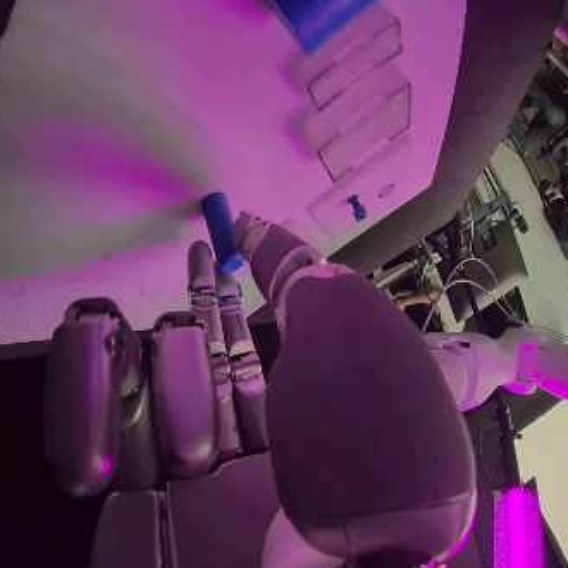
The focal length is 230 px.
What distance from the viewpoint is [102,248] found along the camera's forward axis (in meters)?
0.129

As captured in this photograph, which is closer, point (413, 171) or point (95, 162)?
point (95, 162)

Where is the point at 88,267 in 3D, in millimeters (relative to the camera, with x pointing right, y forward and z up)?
(-140, 133, 13)

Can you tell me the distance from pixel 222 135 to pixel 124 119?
0.052m

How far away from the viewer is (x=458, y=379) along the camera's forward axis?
0.832 feet

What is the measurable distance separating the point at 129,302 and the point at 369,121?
234mm

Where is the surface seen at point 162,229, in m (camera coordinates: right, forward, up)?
(-0.085, 0.151, 0.032)

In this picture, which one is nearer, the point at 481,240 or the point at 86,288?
the point at 86,288

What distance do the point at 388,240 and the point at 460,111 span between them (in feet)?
1.001

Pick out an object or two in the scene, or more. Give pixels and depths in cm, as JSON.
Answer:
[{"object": "pinched blue peg", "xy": [221, 233], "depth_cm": 12.9}, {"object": "task board", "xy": [102, 111], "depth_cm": 7.1}]

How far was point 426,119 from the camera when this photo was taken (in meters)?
0.170

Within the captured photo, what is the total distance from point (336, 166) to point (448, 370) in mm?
267

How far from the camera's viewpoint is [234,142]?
0.407 ft

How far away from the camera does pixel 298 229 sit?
0.243m

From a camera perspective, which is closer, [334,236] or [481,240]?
[334,236]

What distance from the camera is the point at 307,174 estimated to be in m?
0.178

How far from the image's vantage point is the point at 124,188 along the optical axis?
10.7 cm

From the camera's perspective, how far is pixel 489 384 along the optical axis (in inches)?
10.78
